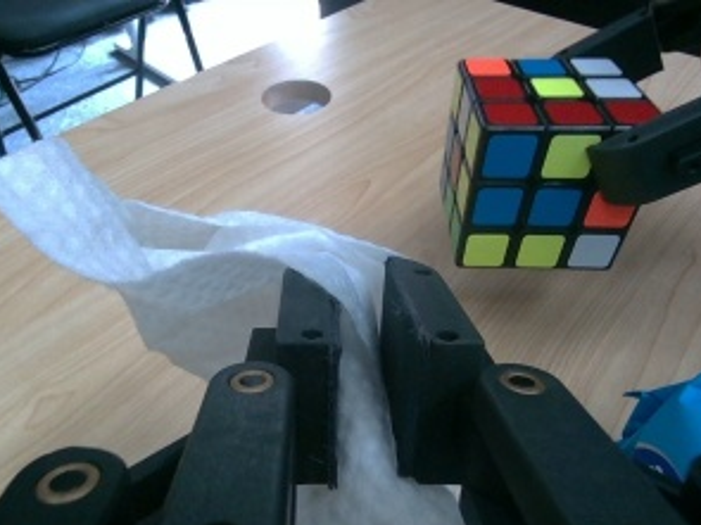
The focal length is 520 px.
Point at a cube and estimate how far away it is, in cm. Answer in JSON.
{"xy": [531, 162], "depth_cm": 15.8}
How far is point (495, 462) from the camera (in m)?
0.063
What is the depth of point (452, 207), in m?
0.196
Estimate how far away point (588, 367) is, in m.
0.211
